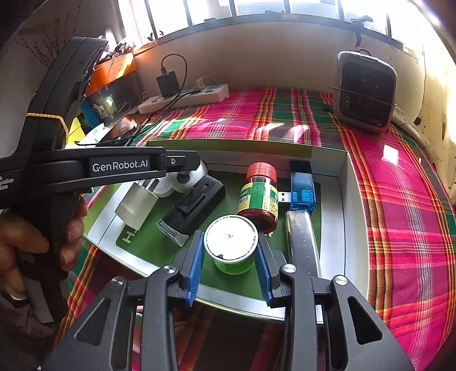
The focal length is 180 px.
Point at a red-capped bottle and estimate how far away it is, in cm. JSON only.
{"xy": [258, 199], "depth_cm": 12.4}
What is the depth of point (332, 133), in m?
0.222
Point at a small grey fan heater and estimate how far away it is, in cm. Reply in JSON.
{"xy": [353, 89], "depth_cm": 18.9}
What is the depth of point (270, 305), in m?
0.065
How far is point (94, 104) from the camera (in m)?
0.436
